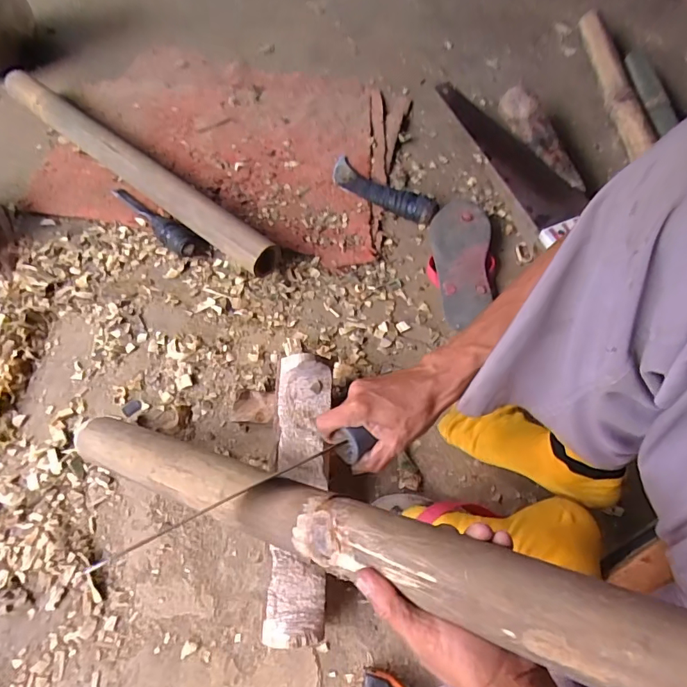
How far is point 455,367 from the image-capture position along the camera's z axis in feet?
1.32

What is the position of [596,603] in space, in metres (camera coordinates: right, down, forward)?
(0.139, 0.143, 0.250)

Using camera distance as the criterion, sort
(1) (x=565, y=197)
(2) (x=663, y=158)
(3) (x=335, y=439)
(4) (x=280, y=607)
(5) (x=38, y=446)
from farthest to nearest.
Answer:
(1) (x=565, y=197), (5) (x=38, y=446), (4) (x=280, y=607), (3) (x=335, y=439), (2) (x=663, y=158)

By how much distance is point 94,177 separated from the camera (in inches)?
30.61

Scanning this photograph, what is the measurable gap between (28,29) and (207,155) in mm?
517

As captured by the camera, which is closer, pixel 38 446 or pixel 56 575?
pixel 56 575

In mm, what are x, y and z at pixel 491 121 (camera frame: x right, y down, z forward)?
(254, -380, 775)

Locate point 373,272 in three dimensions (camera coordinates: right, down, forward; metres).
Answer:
(0.047, -0.109, 0.700)

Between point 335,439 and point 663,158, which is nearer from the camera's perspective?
point 663,158

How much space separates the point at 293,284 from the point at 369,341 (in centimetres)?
14.8

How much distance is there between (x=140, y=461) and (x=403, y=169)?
0.60 meters

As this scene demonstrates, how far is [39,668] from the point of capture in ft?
1.58

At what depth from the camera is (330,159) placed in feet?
2.57

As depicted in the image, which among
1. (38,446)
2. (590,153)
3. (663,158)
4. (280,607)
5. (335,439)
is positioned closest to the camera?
(663,158)

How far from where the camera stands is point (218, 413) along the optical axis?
60.9cm

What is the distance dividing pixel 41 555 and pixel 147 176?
1.793 feet

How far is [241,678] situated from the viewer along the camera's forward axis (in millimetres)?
485

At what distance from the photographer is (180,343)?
2.129 feet

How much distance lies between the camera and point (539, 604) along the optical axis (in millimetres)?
259

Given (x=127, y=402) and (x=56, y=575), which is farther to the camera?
(x=127, y=402)

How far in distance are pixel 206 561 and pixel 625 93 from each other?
960mm

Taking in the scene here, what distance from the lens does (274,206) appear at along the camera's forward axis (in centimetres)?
74.7

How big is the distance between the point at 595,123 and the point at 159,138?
78.6 centimetres
